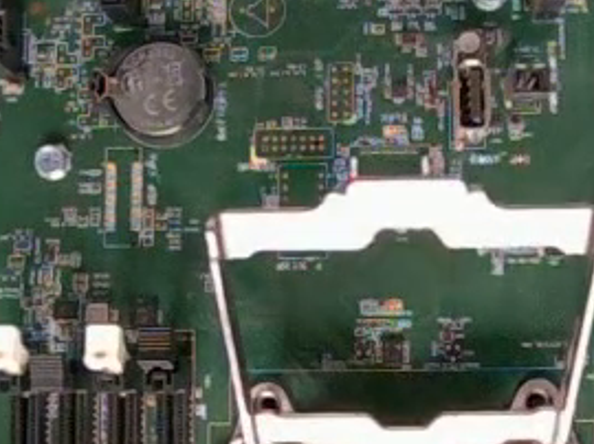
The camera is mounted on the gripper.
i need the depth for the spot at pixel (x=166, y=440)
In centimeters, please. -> 17.9 cm.
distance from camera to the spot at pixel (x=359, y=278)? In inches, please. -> About 7.2 in from the camera.
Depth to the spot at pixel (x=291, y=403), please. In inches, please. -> About 7.1 in.
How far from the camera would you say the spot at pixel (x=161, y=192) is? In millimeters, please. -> Maybe 190 mm.
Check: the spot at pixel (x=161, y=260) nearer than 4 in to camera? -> no
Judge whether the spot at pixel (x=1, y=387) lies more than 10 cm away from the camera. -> yes
